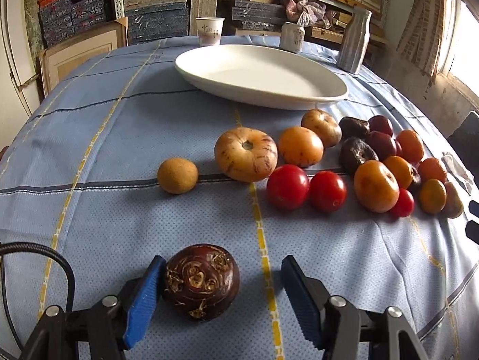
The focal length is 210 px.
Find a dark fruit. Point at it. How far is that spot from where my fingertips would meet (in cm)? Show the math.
Where the fingertips would meet: pixel (222, 262), depth ≈ 13.1 cm
Dark fruit: pixel (202, 274), depth ≈ 9.4 cm
Forward = object depth − fingertip depth = 9.4 − 13.1 = -3.7 cm
Right of the fingertips ≈ -0.9 cm
Down from the fingertips ≈ -0.4 cm
Distance = √(forward² + right² + down²) = √((-3.7)² + (-0.9)² + (-0.4)²) = 3.8 cm
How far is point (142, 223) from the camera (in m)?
0.14
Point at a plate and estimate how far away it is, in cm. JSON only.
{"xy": [265, 76], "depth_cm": 28.2}
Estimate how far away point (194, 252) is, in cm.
10.2
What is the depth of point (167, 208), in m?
0.14
